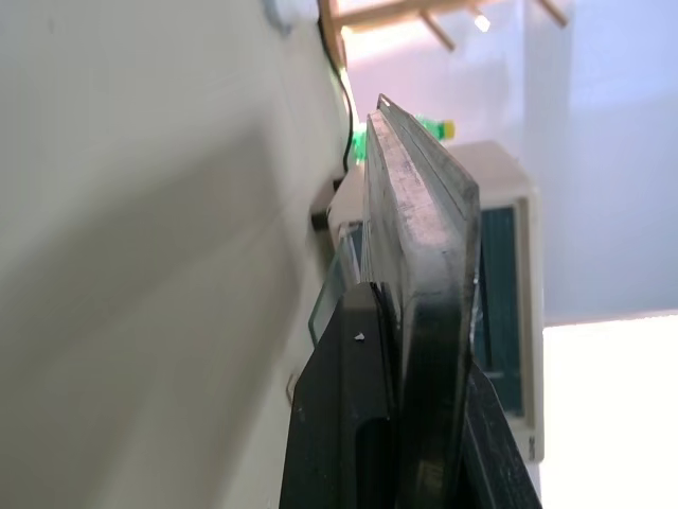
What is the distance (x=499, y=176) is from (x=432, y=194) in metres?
0.309

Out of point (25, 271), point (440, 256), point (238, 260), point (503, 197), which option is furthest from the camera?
point (503, 197)

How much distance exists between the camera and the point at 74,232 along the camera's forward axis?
0.125 metres

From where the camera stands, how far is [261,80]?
30.2cm

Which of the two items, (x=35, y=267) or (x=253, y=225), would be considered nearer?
(x=35, y=267)

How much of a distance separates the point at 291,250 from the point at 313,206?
9.0 cm

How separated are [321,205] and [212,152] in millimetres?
219

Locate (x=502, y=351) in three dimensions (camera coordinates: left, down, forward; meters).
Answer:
(-0.159, 0.093, 0.404)

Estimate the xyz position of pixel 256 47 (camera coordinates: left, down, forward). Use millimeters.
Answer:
(59, -152, 301)

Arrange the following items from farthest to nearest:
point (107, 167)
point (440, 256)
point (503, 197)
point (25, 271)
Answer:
point (503, 197) > point (107, 167) > point (25, 271) > point (440, 256)

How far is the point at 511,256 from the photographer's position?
1.155 feet

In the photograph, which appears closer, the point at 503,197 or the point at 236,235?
the point at 236,235

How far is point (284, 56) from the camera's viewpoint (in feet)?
1.197

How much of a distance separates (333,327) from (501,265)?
1.035 ft

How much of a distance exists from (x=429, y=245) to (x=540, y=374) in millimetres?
396

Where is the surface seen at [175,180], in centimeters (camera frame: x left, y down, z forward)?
(7.0, -3.3, 18.0)

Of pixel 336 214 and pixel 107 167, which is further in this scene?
pixel 336 214

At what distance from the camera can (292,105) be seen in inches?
14.66

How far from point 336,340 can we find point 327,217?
0.290m

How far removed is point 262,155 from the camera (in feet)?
0.936

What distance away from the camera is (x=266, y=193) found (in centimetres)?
28.6

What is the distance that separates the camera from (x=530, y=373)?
1.294 feet

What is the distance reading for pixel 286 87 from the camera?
1.185 feet
